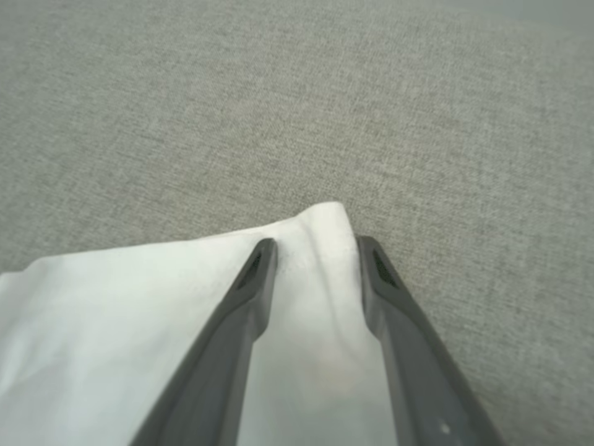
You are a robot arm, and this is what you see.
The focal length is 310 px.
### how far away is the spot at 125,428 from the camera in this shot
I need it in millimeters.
91

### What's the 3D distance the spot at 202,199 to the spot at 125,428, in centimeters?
7.6

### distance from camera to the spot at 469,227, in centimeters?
10.2

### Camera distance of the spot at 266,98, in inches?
5.0

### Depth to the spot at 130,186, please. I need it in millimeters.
118

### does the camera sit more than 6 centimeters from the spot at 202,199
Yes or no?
Yes

